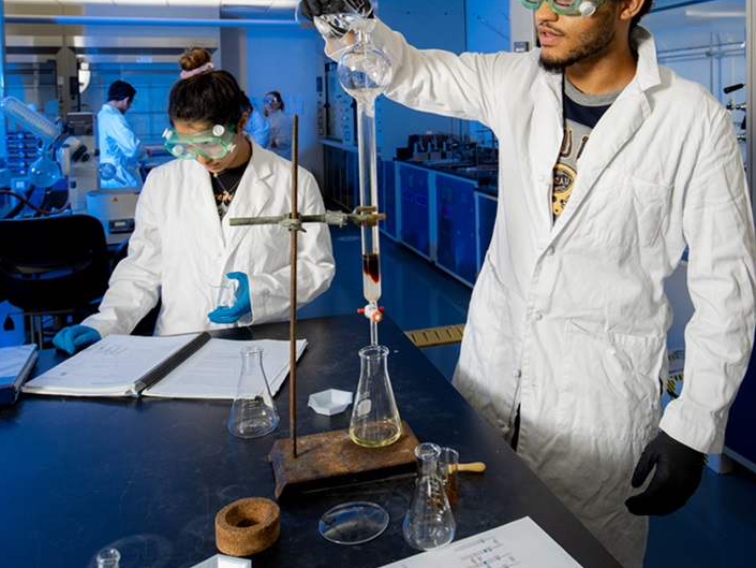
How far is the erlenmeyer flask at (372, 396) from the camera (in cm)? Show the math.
Edges: (375, 345), (375, 448)
Actual size ≈ 17.1 cm
Size in pixels = 448 - 345 = 103 px
Focal length ≈ 710 px
Depth = focal length × actual size / size in pixels = 710 × 17.1 / 103 = 117.9 cm
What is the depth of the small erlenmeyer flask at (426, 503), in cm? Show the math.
Edges: (428, 442), (428, 550)
Actual size ≈ 14.4 cm
Size in pixels = 550 - 442 = 108 px
Depth = focal length × actual size / size in pixels = 710 × 14.4 / 108 = 94.7 cm
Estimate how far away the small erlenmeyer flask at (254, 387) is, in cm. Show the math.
Edges: (257, 345), (240, 438)
Actual size ≈ 17.1 cm
Size in pixels = √((257 - 240)² + (438 - 345)²) = 95 px
Depth = focal length × actual size / size in pixels = 710 × 17.1 / 95 = 127.8 cm
